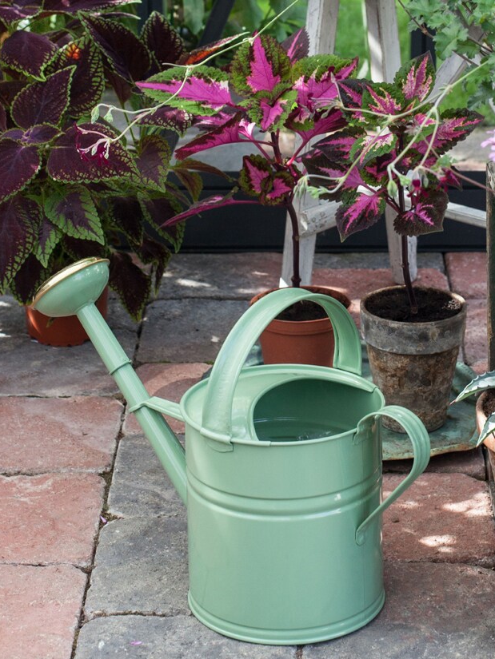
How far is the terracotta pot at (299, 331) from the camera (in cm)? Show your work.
Opposite edges: (263, 362), (347, 295)
Physical size ≈ 27.0 cm
Apparent size = √((347 − 263)² + (362 − 295)²) = 107 px
Focal length ≈ 1060 px
Distance = focal length × physical size ÷ apparent size = 1060 × 27.0 ÷ 107 = 267.5 cm
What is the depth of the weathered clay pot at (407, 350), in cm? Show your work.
Opposite edges: (429, 287), (429, 432)
Physical size ≈ 33.9 cm
Apparent size = 432 − 287 = 145 px
Distance = focal length × physical size ÷ apparent size = 1060 × 33.9 ÷ 145 = 247.8 cm
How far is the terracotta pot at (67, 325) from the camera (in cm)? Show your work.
Opposite edges: (27, 331), (107, 313)
Physical size ≈ 24.4 cm
Apparent size = √((107 − 27)² + (331 − 313)²) = 82 px
Distance = focal length × physical size ÷ apparent size = 1060 × 24.4 ÷ 82 = 315.4 cm
